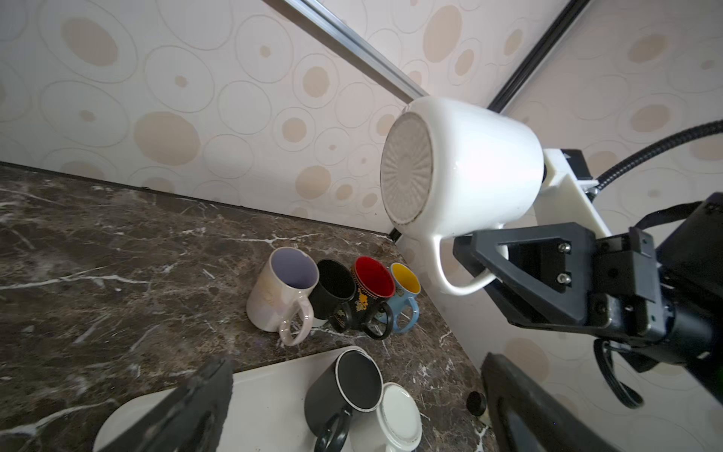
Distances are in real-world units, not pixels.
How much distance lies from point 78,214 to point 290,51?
17.47 inches

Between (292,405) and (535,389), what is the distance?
39.0 centimetres

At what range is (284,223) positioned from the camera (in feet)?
2.202

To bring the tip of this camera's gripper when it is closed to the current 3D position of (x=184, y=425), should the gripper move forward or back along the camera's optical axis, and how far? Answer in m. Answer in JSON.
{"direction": "back", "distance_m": 0.026}

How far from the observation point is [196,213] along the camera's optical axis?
1.741ft

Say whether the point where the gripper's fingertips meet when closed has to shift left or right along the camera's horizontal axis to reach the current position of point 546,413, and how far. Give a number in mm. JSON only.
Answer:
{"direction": "right", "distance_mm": 50}

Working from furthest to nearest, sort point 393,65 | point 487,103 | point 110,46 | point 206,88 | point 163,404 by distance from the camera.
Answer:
point 487,103 → point 393,65 → point 206,88 → point 110,46 → point 163,404

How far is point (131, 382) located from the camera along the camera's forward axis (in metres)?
0.298

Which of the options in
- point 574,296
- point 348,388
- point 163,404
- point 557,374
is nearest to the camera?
point 163,404

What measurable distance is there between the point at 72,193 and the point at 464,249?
0.604 meters

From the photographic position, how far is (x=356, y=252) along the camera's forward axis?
0.765 meters

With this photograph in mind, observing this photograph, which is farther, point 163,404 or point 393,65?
point 393,65

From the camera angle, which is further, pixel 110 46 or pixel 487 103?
pixel 487 103

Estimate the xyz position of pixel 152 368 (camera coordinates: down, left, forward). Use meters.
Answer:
(0.166, 0.260, 0.317)

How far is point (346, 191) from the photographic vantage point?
0.793m

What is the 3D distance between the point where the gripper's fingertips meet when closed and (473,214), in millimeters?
117

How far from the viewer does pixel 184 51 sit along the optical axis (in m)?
0.428

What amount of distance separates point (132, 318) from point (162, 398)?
11.4 centimetres

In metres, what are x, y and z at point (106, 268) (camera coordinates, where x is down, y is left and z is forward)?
(0.056, 0.368, 0.368)

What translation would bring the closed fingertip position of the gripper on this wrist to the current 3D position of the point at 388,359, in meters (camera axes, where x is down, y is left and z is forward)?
(0.214, -0.064, 0.445)

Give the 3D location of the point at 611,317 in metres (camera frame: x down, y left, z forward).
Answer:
(0.050, -0.151, 0.150)

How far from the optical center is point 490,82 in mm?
741

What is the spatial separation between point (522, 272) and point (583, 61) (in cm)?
80.7

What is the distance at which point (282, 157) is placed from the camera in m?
0.630

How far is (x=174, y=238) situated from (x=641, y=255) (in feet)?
1.959

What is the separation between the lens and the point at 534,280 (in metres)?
0.170

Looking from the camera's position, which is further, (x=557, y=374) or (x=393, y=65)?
(x=557, y=374)
